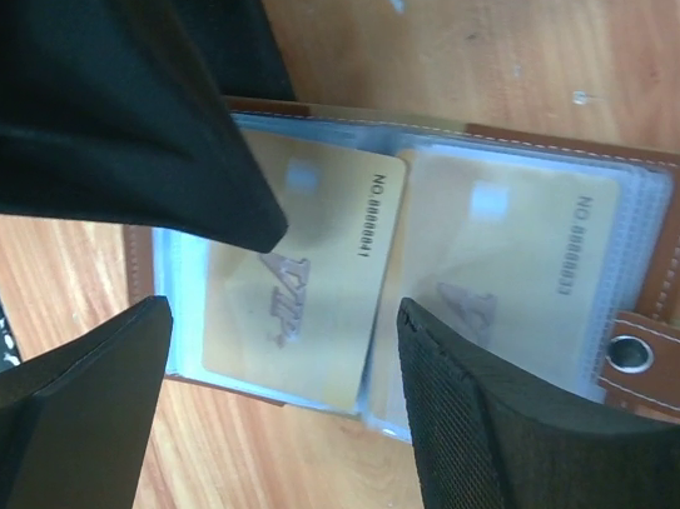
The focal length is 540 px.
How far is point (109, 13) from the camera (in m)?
0.09
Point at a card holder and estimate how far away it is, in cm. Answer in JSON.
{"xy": [664, 181], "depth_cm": 12.6}
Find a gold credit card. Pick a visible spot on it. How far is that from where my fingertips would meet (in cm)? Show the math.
Where the fingertips would meet: pixel (278, 309), depth ≈ 14.9 cm
Gold credit card: pixel (291, 298), depth ≈ 16.7 cm
Forward = object depth − fingertip depth = 16.7 − 14.9 = 1.8 cm
Right of the fingertips ≈ 0.3 cm
Down from the fingertips ≈ -0.1 cm
Distance = √(forward² + right² + down²) = √(1.8² + 0.3² + (-0.1)²) = 1.8 cm
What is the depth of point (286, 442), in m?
0.20
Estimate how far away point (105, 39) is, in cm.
9.3
